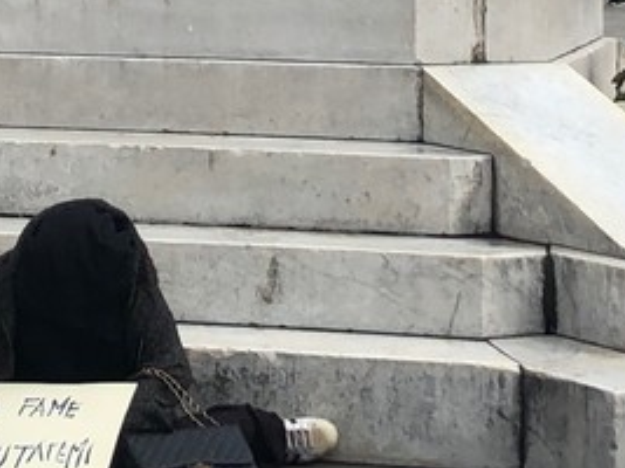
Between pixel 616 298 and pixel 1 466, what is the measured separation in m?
1.52

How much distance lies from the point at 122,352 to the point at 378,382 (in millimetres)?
608

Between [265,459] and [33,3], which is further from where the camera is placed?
[33,3]

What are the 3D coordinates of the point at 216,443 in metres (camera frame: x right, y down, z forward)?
(-0.21, 0.46, 5.16)

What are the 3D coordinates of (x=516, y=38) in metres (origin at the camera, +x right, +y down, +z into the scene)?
(0.58, -0.56, 6.84)

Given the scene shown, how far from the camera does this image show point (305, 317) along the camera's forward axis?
585cm

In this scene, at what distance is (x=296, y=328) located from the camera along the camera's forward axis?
19.2 feet

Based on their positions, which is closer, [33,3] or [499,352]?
[499,352]

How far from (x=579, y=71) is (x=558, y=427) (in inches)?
94.5

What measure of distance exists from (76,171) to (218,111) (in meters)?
0.49

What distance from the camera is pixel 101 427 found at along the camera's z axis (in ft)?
16.8

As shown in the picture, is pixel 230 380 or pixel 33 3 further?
pixel 33 3

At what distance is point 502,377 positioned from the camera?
5454 millimetres

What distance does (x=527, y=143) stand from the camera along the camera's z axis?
624 centimetres

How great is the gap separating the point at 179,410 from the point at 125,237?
1.39 feet

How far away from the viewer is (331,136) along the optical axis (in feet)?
21.5

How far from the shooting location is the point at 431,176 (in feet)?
20.1

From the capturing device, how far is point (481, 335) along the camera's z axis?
577 centimetres

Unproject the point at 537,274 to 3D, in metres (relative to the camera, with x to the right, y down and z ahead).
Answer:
(0.55, 0.10, 5.86)

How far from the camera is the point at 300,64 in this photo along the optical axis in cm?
662

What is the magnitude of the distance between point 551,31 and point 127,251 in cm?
226
